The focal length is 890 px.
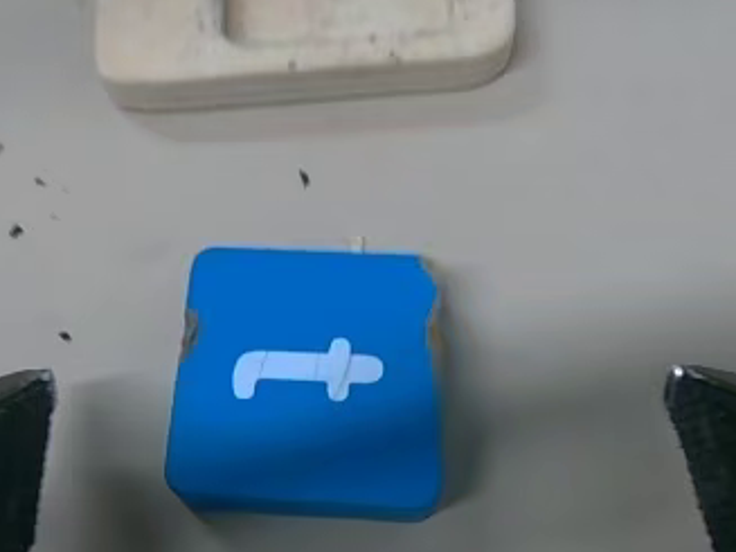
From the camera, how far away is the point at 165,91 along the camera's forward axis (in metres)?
0.137

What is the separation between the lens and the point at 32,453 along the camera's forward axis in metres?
0.086

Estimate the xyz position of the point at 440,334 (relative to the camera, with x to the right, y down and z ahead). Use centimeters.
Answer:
(0.9, 0.8, 11.7)

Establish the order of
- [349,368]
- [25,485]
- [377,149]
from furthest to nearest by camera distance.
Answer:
[377,149] → [349,368] → [25,485]

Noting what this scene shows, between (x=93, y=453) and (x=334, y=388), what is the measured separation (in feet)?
0.113

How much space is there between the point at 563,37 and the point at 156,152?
68mm

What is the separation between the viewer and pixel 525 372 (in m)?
0.118

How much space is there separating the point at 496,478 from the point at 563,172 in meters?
0.049

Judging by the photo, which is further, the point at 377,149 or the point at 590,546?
the point at 377,149

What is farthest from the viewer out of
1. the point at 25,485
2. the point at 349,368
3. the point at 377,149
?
the point at 377,149

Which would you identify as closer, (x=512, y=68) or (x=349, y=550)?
(x=349, y=550)

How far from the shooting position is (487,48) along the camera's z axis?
0.139m

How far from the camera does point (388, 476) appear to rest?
103 millimetres

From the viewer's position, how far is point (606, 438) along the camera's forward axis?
11.3 cm

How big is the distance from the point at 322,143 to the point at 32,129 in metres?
0.046

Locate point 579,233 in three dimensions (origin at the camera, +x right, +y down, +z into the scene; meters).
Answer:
(0.030, -0.006, 0.131)

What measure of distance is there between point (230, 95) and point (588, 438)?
0.074m

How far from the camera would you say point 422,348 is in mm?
110

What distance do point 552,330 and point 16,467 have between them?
0.234 feet

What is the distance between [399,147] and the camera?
13.8 cm

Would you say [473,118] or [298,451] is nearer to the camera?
[298,451]

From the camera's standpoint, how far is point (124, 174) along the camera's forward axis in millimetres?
135

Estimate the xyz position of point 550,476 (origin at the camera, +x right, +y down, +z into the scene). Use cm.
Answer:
(2.2, 2.5, 11.1)
